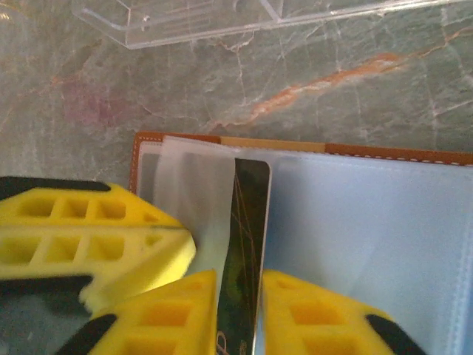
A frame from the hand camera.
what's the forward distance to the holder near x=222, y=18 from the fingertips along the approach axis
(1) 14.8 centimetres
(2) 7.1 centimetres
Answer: 2
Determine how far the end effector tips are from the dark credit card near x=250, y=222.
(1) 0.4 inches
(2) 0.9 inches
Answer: 2
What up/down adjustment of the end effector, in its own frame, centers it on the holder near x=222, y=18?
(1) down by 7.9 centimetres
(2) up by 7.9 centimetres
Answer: 2
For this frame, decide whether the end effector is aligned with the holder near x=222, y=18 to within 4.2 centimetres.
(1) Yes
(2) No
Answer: 2
